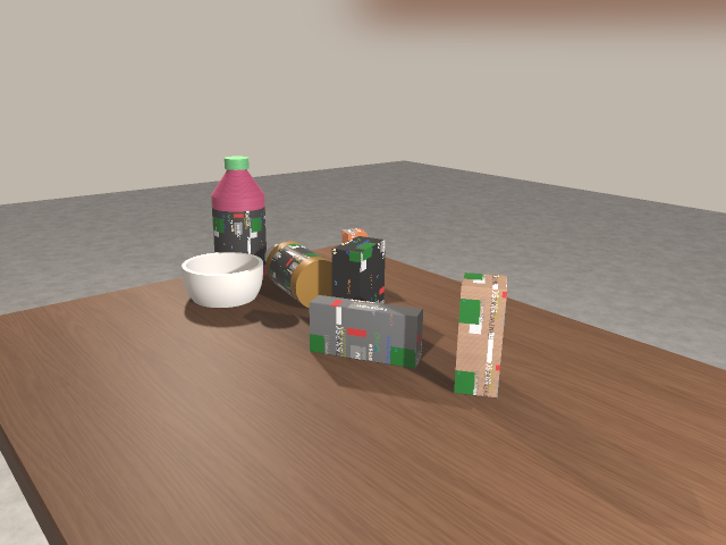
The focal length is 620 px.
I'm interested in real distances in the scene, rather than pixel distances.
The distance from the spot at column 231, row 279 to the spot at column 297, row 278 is 7.4 centimeters.
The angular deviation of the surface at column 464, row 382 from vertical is 0 deg.
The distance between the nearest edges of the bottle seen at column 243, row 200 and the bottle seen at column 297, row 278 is 0.8 centimeters.
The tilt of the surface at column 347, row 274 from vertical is 0 deg.
